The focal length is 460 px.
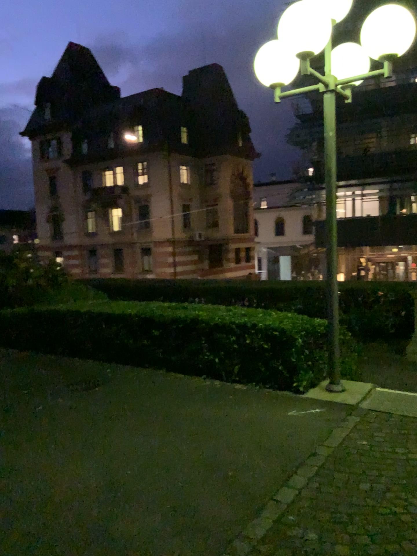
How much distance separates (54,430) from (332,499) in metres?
2.53

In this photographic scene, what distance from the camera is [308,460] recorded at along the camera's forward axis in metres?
3.42

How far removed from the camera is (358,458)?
3.45 meters

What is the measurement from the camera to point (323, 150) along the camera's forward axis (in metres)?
4.91

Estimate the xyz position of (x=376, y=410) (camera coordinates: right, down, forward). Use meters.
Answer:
(1.59, 1.31, 4.39)

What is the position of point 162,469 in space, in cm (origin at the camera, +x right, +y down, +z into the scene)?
(-32, 143, 337)

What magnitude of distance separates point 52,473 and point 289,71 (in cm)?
403

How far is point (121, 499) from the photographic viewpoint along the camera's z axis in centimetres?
297

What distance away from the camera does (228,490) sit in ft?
9.93

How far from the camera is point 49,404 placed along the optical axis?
4.92 metres

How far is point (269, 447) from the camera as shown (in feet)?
12.0

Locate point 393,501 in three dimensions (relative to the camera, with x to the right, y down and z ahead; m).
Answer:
(1.15, 1.42, 2.87)

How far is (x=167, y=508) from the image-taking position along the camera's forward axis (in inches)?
112

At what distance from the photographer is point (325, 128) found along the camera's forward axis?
4906 millimetres
